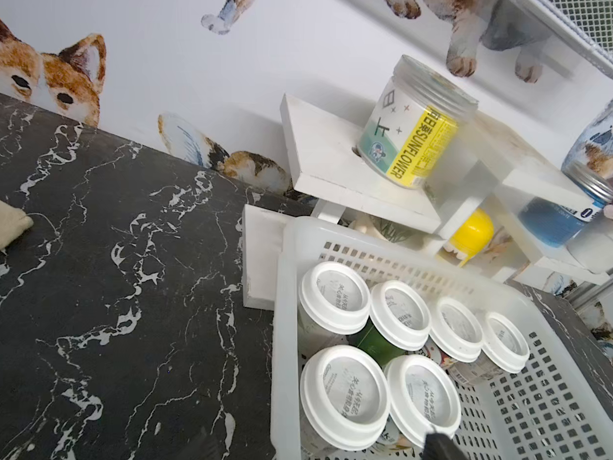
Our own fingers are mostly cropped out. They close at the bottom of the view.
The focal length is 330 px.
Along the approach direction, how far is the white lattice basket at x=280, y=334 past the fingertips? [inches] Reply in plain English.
The forward distance from the fingertips along the approach axis to the white lattice basket at x=280, y=334 is 4.6 inches.
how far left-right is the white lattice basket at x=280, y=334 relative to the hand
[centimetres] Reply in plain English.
To line the gripper up with the white lattice basket at x=280, y=334, it needs to move 2.9 centimetres to the left.
